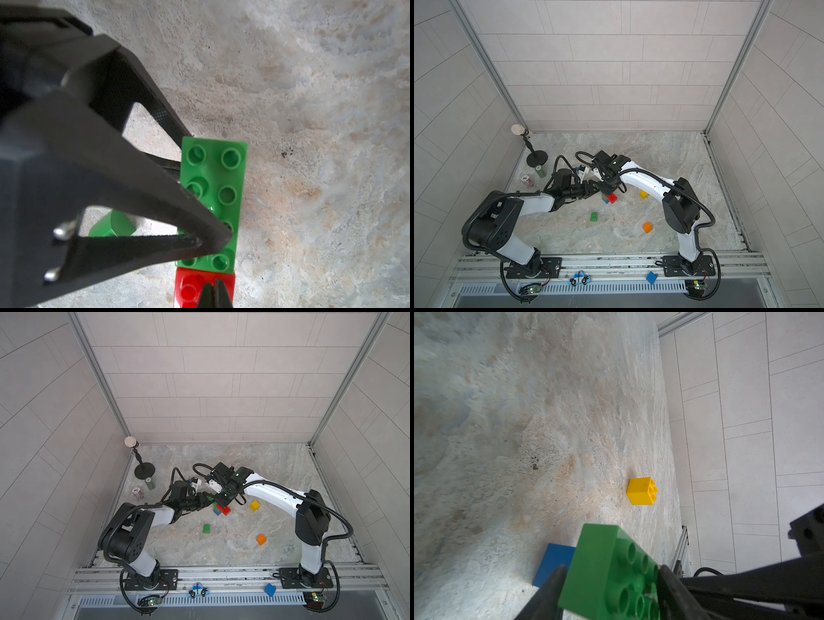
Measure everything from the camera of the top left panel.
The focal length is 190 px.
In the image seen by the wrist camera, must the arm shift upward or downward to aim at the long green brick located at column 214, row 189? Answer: Up
